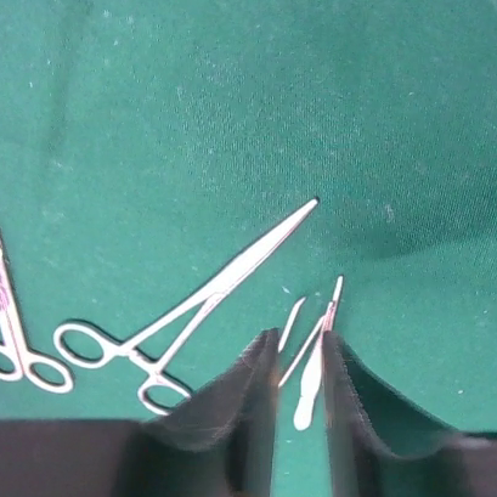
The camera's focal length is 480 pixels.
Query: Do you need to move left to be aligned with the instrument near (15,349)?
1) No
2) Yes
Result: 2
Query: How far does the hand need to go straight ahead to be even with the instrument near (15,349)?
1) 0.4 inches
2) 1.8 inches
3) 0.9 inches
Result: 2
